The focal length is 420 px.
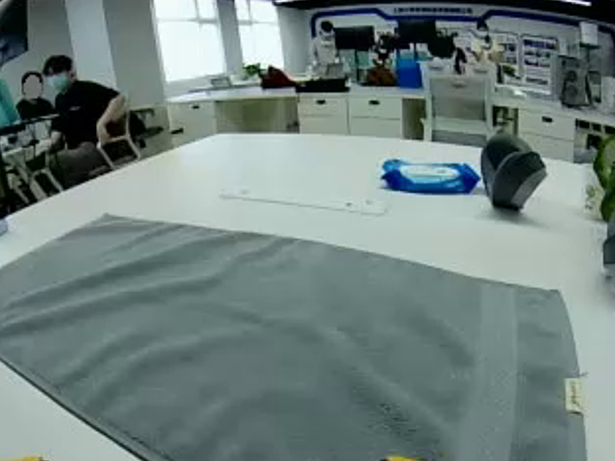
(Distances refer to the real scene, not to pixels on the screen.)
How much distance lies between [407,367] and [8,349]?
369mm

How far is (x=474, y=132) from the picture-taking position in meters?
2.545

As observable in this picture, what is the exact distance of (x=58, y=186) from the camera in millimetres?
2281

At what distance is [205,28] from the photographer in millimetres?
5889

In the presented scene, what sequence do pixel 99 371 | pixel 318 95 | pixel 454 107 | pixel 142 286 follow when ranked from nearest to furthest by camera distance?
1. pixel 99 371
2. pixel 142 286
3. pixel 454 107
4. pixel 318 95

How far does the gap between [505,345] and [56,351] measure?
1.330 feet

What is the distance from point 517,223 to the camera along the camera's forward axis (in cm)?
58.1

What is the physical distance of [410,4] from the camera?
616.6 cm

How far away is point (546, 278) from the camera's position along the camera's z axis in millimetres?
429

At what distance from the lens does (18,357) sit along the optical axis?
30.8 cm

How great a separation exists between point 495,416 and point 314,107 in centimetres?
291.8

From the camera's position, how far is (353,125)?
2.908 meters

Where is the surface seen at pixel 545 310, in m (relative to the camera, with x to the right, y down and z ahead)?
(0.248, 0.070, 0.372)

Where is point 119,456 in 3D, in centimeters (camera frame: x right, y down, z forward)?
(-11.7, 14.8, 22.2)

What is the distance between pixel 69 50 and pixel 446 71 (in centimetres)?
430.9

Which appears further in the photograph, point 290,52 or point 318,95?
point 290,52

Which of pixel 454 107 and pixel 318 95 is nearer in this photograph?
pixel 454 107

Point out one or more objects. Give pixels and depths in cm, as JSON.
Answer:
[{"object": "blue packet", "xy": [426, 176], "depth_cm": 72.3}, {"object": "towel", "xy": [278, 361], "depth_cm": 31.6}]
